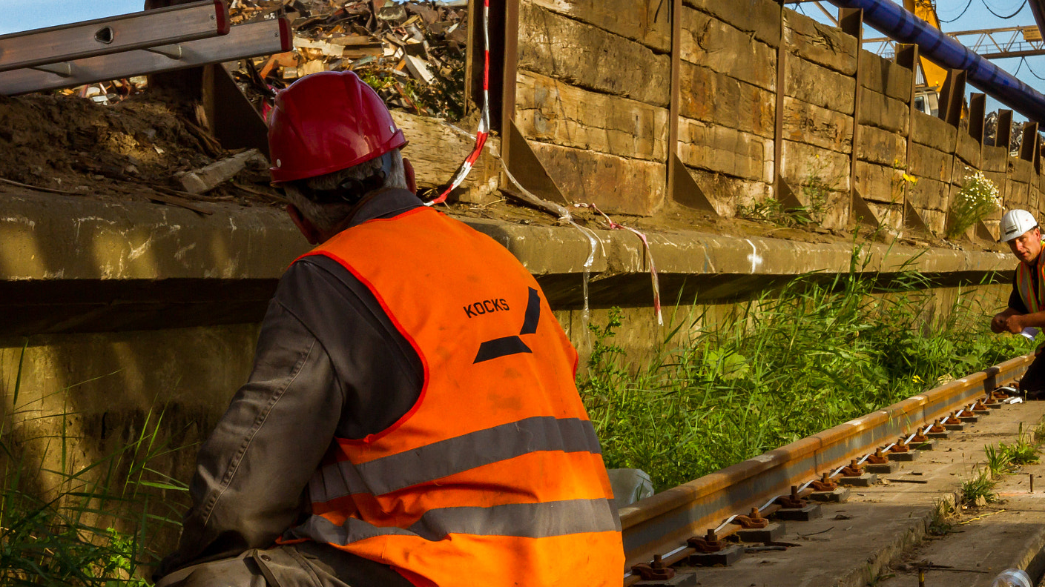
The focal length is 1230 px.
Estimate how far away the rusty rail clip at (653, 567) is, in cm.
408.2
